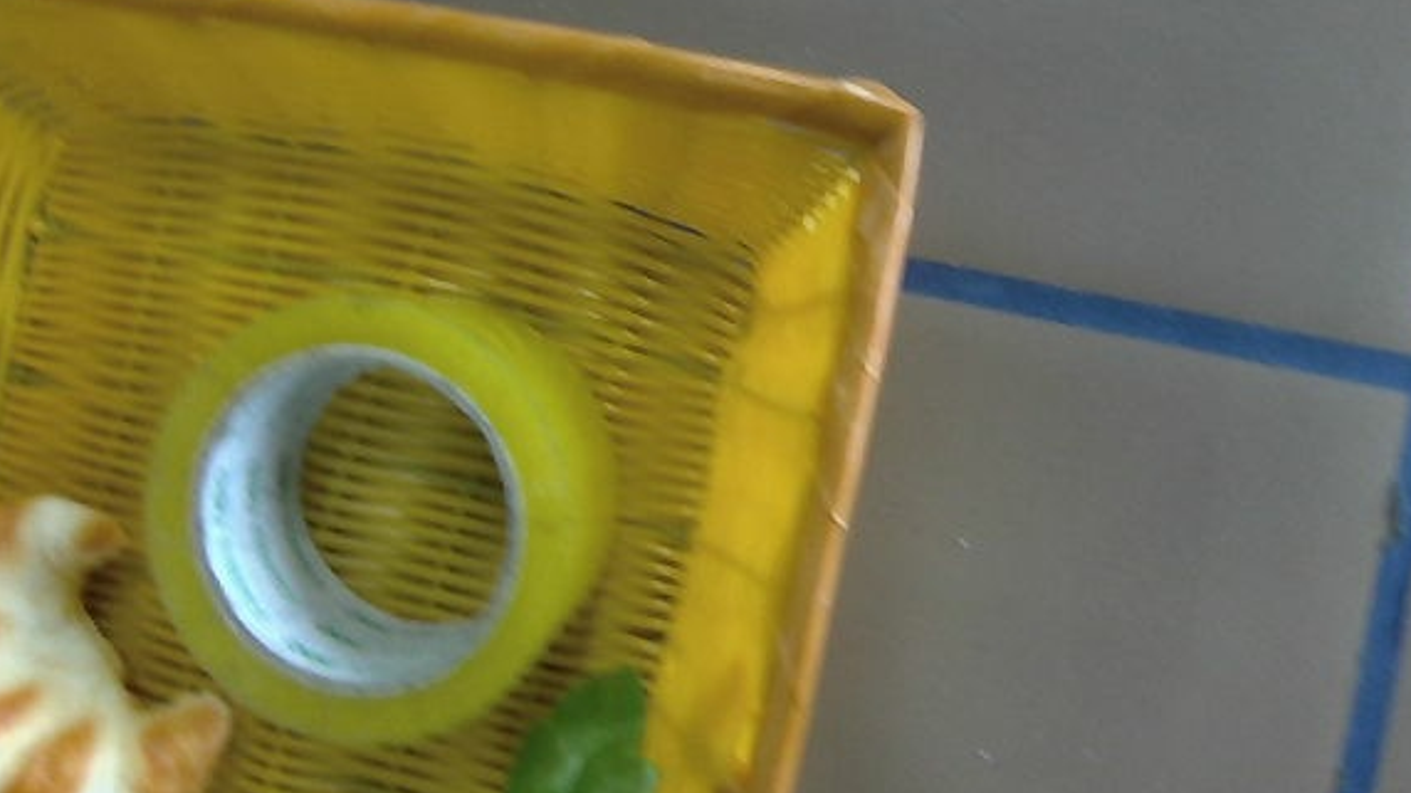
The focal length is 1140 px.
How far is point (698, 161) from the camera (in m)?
0.286
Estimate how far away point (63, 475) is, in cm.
33.4
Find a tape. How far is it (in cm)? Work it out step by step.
Location: (324, 663)
Endpoints: (149, 510), (608, 531)
Apparent span = sqrt((608 - 149)^2 + (531 - 510)^2) = 459 px
Physical span ≈ 11.2 cm
Depth = focal length * physical span / apparent span = 1140 * 11.2 / 459 = 27.8 cm
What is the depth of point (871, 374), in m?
0.255
